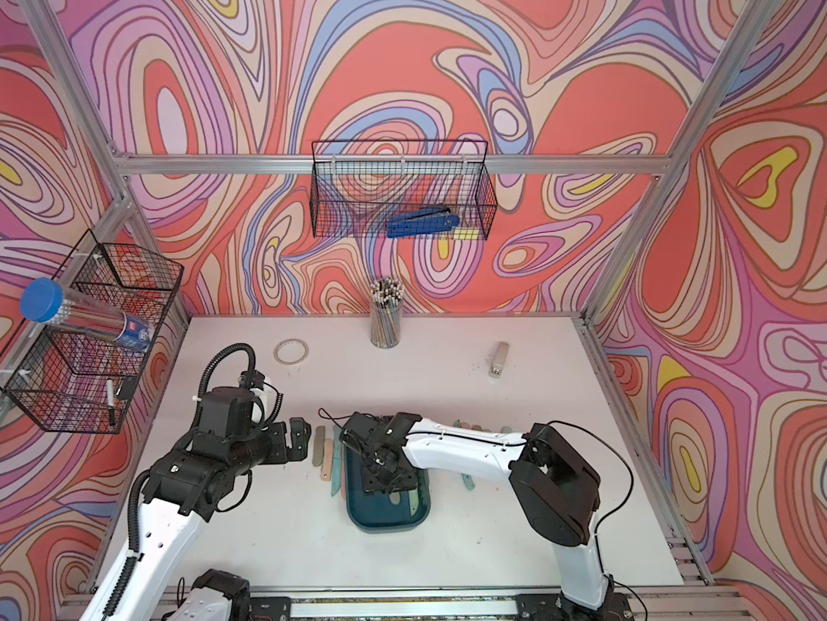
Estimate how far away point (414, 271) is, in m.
1.162
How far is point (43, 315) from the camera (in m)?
0.626
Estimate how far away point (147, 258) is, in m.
0.847
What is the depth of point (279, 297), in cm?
122.1
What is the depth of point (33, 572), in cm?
70.4
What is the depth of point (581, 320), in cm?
125.4
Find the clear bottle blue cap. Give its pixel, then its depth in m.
(43, 299), 0.633 m
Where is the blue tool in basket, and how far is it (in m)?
(426, 220), 0.833 m
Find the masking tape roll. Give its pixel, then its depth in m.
(287, 339), 1.174 m
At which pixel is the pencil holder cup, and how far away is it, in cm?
(386, 295), 102.5 cm
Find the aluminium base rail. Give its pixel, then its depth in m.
(340, 617), 0.760 m
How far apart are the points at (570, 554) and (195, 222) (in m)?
1.028
